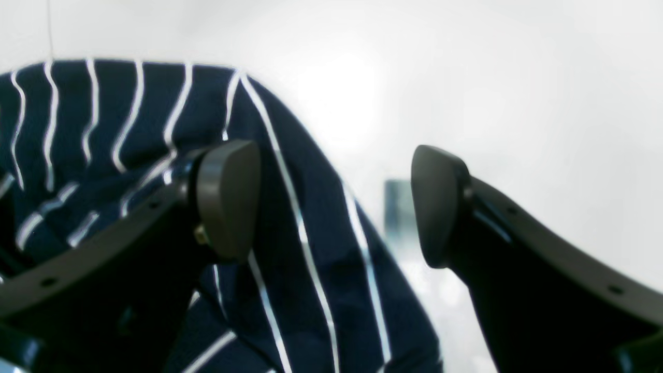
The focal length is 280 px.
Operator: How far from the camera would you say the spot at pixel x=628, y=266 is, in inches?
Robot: The spot at pixel x=628, y=266 sits about 5.1 in away.
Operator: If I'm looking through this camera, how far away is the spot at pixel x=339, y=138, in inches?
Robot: Looks like 5.7 in.
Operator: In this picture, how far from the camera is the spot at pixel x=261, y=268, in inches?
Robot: 5.5 in, roughly.
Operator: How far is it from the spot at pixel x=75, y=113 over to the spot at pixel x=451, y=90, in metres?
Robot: Straight line: 0.193 m.
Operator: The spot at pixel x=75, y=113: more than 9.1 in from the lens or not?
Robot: No.
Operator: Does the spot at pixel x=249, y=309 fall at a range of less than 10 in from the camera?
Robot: Yes.
